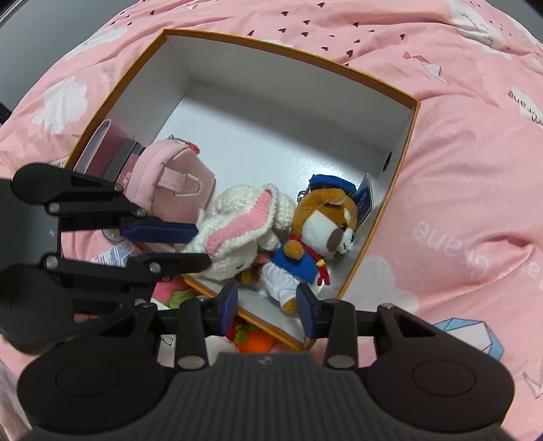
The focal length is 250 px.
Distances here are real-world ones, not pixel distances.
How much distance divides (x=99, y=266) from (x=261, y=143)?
24.2 cm

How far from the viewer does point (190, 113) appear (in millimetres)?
332

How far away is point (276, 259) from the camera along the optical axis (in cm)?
20.3

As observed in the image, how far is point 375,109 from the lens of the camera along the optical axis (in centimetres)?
21.8

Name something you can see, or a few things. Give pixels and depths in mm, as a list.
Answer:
- knitted white rabbit (237, 233): 180 mm
- orange-edged cardboard box (277, 129): 309 mm
- brown plush dog (325, 231): 194 mm
- small pink backpack (179, 176): 198 mm

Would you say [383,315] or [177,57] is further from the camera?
[177,57]

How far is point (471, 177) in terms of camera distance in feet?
0.64

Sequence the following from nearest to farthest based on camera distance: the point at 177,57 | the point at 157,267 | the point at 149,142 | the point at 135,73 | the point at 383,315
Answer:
the point at 383,315 < the point at 157,267 < the point at 135,73 < the point at 177,57 < the point at 149,142

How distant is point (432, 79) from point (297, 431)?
394 mm

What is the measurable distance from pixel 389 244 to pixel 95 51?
2.022 feet

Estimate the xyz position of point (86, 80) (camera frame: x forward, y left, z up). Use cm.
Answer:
(29.3, 30.4, 23.7)

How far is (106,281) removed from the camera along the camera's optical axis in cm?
10.9

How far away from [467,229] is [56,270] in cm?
29.3

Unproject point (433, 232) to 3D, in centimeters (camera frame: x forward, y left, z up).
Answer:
(19.3, -14.3, -0.9)

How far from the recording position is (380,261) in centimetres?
21.7

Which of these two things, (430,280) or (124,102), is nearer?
(430,280)

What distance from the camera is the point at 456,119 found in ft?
0.72

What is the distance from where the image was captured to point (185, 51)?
0.26 m
